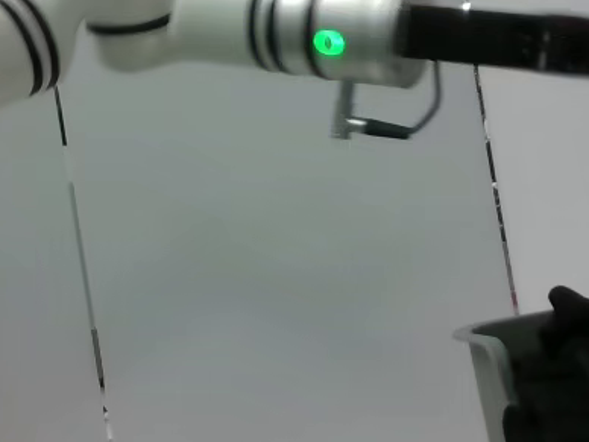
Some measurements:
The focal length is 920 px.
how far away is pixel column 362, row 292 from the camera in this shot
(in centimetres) ~88.4 centimeters.
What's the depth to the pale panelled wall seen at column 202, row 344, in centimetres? ~84.4 centimeters.
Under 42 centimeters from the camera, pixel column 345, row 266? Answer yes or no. No.
